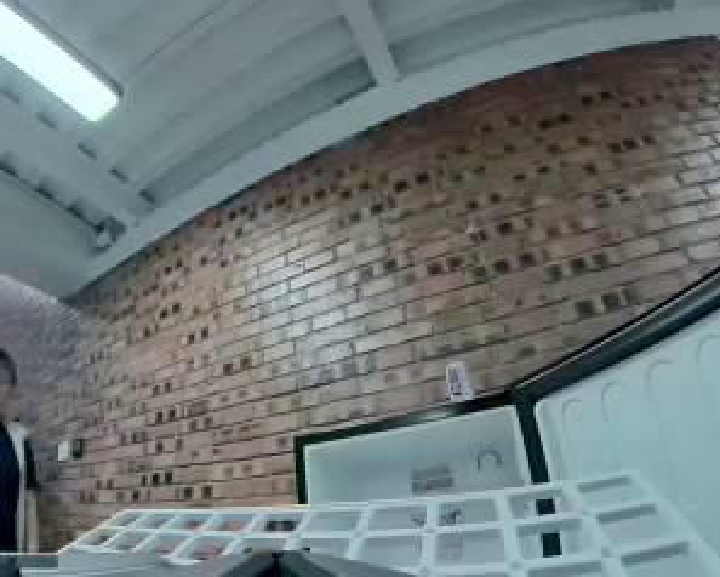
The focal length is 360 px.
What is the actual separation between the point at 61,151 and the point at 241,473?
1.930 m

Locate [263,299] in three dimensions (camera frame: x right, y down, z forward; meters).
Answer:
(-0.347, 0.033, 1.293)

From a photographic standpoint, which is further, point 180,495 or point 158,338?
point 158,338

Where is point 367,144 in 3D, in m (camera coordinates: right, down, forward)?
(0.040, -0.578, 1.490)

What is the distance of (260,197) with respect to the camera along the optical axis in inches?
62.08

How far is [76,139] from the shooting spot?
1.629 metres

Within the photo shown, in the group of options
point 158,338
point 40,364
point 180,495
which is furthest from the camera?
point 40,364

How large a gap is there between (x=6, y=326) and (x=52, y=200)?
153.1cm

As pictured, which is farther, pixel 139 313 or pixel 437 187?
pixel 139 313

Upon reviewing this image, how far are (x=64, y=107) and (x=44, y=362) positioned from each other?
5.036 feet

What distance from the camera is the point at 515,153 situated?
48.46 inches

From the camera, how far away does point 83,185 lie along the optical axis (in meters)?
1.684

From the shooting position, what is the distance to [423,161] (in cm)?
134.7

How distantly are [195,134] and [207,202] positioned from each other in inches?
18.05

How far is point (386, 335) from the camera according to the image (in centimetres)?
106.6

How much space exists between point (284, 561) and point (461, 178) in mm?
1301

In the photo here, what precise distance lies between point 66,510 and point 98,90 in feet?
6.096

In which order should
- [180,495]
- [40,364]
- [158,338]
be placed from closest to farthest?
1. [180,495]
2. [158,338]
3. [40,364]

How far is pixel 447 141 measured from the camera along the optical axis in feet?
4.435

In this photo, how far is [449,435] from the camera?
2.011ft

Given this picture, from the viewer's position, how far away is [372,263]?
3.959 feet

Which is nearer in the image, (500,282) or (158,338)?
(500,282)

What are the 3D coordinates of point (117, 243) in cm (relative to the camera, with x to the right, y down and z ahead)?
(-144.4, -33.7, 193.9)
